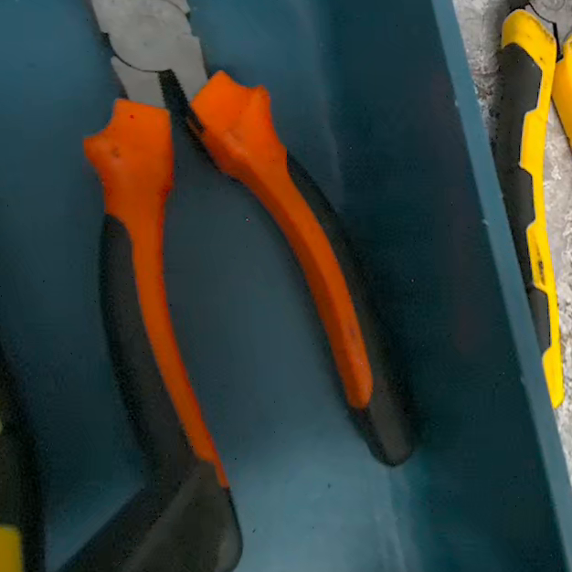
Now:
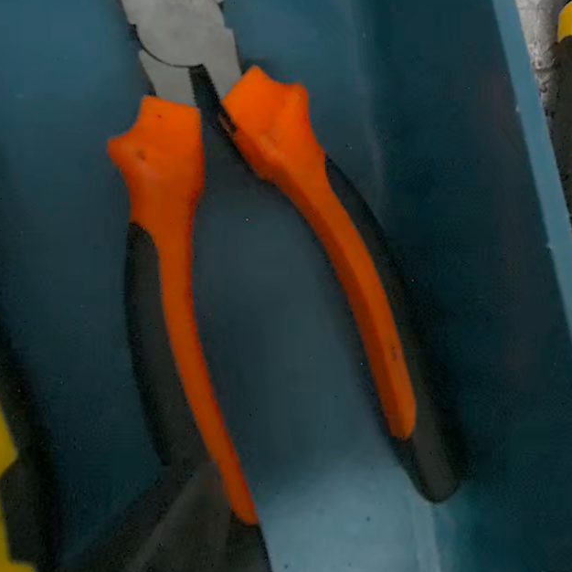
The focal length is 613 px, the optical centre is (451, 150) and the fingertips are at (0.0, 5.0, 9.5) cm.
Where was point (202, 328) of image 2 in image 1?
[172, 310]
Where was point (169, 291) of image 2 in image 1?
[142, 276]
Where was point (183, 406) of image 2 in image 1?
[157, 382]
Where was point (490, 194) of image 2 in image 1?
[436, 183]
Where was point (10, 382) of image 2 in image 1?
out of view
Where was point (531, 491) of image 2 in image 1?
[479, 456]
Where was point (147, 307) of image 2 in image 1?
[121, 291]
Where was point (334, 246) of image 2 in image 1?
[296, 235]
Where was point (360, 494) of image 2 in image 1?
[322, 463]
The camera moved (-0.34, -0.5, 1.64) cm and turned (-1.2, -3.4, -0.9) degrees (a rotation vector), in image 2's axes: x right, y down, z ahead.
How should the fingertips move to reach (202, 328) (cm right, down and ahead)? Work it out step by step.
Same point in image 1: (172, 310)
Lens distortion: small
Without the rotation = (172, 310) rotated by (1.2, 3.4, 0.9) degrees = (214, 289)
Shift in y = 289 − 328 = -39 px
Pixels from centre = 289 − 150 = 139 px
Depth = (focal length × move down − pixels from centre × move ahead) / shift = (613 × (-0.5) − 139 × 1.64) / (-39) = (-306.5 − 227.96) / (-39) = -534.46 / (-39) = 13.7 cm
Right of the camera ≈ -5.6 cm
Down from the camera ≈ 3.7 cm
Offset = (right, down, depth) − fingertips = (-5.6, 3.7, 13.7) − (0.0, 5.0, 9.5) = (-5.6, -1.3, 4.2) cm
Would the fingertips close on that exact spot? no
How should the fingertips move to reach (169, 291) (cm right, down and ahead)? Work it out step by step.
Same point in image 1: (142, 276)
Lens distortion: small
Without the rotation = (142, 276) rotated by (1.2, 3.4, 0.9) degrees = (186, 255)
Shift in y = 255 − 291 = -36 px
Pixels from centre = 255 − 150 = 105 px
Depth = (focal length × move down − pixels from centre × move ahead) / shift = (613 × (-0.5) − 105 × 1.64) / (-36) = (-306.5 − 172.2) / (-36) = -478.7 / (-36) = 13.3 cm
Right of the camera ≈ -6.1 cm
Down from the camera ≈ 2.9 cm
Offset = (right, down, depth) − fingertips = (-6.1, 2.9, 13.3) − (0.0, 5.0, 9.5) = (-6.1, -2.1, 3.8) cm
Would the fingertips close on that exact spot? no
